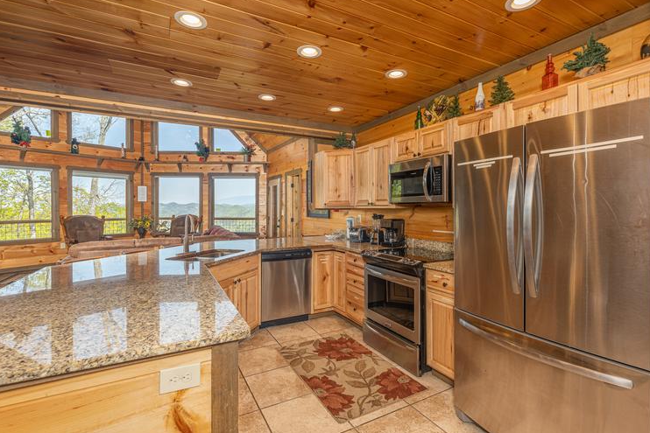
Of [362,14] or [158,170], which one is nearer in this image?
[362,14]

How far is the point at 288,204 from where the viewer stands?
692 cm

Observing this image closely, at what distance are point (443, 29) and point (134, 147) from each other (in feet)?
27.0

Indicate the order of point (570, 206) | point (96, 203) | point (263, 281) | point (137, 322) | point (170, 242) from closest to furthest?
point (137, 322) < point (570, 206) < point (263, 281) < point (170, 242) < point (96, 203)

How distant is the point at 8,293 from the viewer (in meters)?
1.54

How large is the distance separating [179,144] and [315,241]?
626 centimetres

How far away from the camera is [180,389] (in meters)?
1.01

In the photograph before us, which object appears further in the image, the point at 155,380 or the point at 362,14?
the point at 362,14

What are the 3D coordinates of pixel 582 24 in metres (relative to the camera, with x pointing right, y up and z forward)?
(1.84, 1.37, 2.14)

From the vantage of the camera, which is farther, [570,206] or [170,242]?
[170,242]

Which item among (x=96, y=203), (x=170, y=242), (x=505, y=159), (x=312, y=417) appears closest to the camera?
(x=505, y=159)

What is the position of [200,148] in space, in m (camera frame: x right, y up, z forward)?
(-3.21, 1.77, 8.04)

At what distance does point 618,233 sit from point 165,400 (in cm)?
186

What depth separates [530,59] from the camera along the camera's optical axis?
8.41ft

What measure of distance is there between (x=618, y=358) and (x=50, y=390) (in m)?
2.06

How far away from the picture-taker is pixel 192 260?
2645mm

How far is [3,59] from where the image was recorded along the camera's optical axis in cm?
271

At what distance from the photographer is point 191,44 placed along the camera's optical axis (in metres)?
2.43

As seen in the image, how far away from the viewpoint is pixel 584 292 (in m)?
1.41

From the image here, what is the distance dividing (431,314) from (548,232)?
1.23 m

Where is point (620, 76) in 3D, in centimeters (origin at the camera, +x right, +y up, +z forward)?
(163, 77, 165)

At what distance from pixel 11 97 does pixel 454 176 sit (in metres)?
4.33

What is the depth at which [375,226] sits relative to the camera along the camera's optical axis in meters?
3.94
